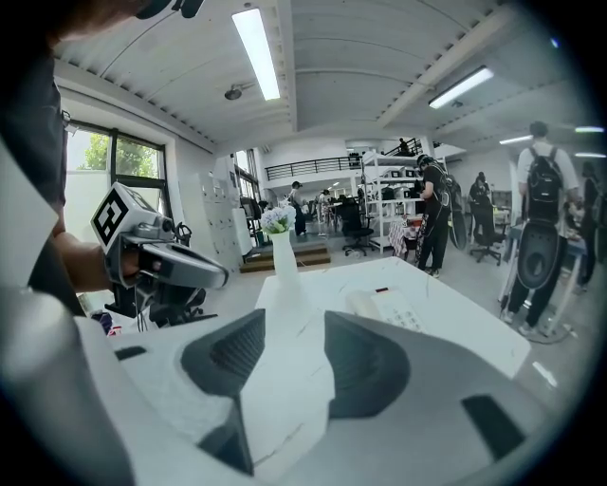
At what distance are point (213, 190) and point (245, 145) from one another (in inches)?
52.82

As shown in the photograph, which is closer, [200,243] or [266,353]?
[266,353]

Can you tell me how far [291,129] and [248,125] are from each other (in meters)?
0.867

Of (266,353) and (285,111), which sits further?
(285,111)

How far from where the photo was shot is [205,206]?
183.6 centimetres

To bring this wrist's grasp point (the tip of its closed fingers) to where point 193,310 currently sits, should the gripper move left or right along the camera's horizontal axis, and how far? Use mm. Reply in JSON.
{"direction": "left", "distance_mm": 1274}

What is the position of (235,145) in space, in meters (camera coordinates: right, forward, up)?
(-1.347, 2.614, 2.092)

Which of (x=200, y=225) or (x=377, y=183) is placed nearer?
(x=200, y=225)

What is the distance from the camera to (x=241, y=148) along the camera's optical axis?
2.628m

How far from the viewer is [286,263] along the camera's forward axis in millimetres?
556

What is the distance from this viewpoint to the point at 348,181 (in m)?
4.034

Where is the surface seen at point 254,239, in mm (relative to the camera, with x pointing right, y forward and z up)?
(-1287, 4147, 79)

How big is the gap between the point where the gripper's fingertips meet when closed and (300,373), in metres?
0.254

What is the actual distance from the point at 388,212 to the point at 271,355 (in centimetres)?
459.1

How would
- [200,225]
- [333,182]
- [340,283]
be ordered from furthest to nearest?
[333,182], [200,225], [340,283]

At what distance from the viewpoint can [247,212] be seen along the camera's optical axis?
13.510 feet

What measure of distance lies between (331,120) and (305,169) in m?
1.662

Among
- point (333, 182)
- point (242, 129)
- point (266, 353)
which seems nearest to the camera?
point (266, 353)

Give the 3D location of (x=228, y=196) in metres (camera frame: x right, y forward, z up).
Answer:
(-1.344, 2.528, 0.891)

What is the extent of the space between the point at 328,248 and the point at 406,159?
8.346 ft

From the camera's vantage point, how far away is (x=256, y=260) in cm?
295.8

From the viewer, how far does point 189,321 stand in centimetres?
118.9

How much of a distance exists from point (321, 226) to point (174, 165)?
146.57 inches

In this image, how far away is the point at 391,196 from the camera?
2486mm

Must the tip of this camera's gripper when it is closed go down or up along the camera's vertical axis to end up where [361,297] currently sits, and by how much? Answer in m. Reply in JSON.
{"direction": "down", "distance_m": 0.086}

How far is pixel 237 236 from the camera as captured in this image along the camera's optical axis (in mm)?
2809

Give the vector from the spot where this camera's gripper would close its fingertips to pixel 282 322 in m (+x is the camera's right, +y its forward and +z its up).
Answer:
(-0.041, 0.292, -0.188)
